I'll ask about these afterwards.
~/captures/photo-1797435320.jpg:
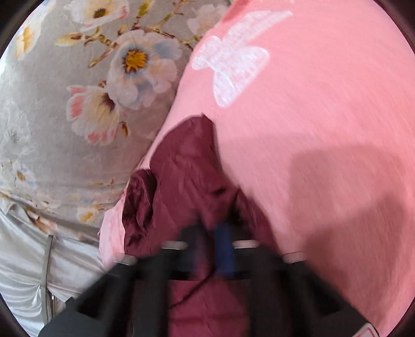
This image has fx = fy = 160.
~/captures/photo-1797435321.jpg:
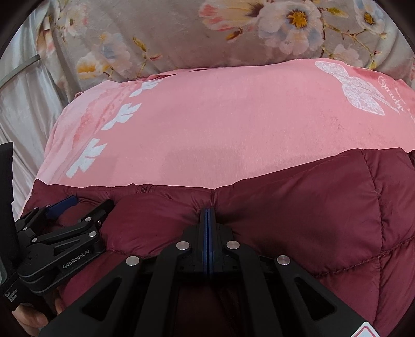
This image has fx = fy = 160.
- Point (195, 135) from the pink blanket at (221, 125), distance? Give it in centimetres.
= 3.9
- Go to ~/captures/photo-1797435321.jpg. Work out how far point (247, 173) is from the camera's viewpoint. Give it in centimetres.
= 15.5
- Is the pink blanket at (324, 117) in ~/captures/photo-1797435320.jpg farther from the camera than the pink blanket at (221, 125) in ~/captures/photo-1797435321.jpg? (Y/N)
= N
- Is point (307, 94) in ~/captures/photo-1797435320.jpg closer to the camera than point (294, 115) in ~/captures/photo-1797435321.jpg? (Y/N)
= Y
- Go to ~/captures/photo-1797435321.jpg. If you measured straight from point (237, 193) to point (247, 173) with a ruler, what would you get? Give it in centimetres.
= 3.5
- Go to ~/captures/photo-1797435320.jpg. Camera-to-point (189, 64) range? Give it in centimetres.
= 35.6
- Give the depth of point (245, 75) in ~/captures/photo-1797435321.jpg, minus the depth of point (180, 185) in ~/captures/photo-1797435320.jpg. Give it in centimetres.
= 13.5
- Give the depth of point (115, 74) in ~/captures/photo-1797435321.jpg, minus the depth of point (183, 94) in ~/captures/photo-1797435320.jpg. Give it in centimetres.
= 12.2
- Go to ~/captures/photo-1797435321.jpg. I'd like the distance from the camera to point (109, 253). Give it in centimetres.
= 9.8
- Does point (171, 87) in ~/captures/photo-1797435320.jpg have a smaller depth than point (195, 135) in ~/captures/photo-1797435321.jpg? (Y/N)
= N
